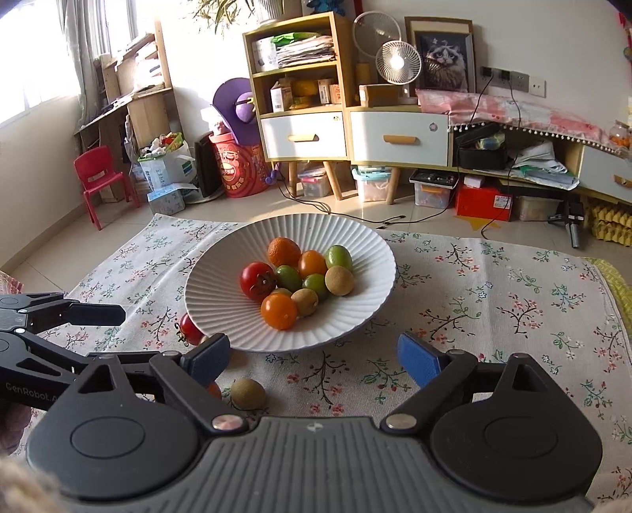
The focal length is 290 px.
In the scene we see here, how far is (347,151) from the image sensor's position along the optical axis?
3.443 ft

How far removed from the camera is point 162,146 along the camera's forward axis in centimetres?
137.3

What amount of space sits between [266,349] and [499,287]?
0.238 meters

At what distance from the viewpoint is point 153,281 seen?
360mm

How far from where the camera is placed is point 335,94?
1.035 metres

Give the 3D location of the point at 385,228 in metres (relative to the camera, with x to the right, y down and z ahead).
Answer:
(0.255, -0.143, 1.015)

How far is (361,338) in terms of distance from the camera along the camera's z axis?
25.0cm

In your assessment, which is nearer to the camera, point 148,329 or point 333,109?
point 148,329

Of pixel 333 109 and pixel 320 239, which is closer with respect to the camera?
pixel 320 239

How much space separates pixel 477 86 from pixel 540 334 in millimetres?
1135

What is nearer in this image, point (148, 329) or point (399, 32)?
point (148, 329)

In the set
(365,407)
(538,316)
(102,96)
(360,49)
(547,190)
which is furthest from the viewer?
(102,96)

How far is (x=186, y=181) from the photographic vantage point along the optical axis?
1.529 meters

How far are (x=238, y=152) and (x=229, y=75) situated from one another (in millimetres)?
477

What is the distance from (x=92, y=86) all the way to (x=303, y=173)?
203.1 centimetres

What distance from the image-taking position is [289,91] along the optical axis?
1045mm

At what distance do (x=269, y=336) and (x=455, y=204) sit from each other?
1.056 metres

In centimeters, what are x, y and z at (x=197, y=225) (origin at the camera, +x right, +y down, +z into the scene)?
(-20.1, -7.4, 48.0)

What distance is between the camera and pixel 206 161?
1307 millimetres

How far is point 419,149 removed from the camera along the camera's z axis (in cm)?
93.2

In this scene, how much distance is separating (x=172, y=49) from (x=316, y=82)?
3.369 ft

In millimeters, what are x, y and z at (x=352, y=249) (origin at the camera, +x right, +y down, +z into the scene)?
(42, -20, 315)

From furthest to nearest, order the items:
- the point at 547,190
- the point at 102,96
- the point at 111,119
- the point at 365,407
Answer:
the point at 102,96
the point at 111,119
the point at 547,190
the point at 365,407
